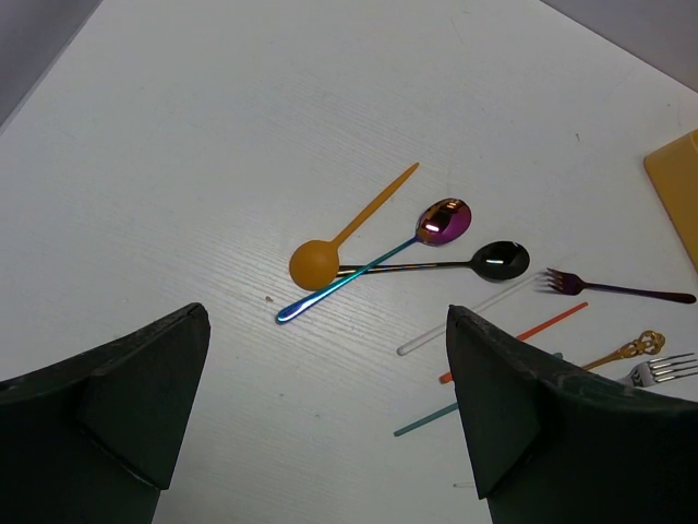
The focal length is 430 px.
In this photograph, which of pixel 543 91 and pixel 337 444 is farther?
pixel 543 91

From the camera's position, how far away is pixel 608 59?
1.785 ft

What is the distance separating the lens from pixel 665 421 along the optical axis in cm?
4.7

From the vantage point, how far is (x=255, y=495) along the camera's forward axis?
0.33 m

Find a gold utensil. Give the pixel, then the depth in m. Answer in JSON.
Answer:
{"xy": [625, 352], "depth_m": 0.443}

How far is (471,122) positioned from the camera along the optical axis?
46.4 cm

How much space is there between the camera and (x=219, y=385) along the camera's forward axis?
1.113 feet

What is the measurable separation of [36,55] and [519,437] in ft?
1.54

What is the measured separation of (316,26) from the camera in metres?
0.45

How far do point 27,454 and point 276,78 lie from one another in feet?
1.35

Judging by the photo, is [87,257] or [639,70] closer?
[87,257]

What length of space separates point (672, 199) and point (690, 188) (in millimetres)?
23

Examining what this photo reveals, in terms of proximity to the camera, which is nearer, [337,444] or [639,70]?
[337,444]

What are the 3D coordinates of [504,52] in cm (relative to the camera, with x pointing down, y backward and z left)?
(-25.2, -50.2, -19.4)

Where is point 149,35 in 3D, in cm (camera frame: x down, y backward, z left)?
(-21.6, -39.6, 17.9)

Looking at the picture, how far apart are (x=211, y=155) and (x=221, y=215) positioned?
0.06m

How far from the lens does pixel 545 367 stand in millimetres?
89

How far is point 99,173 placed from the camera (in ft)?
1.17
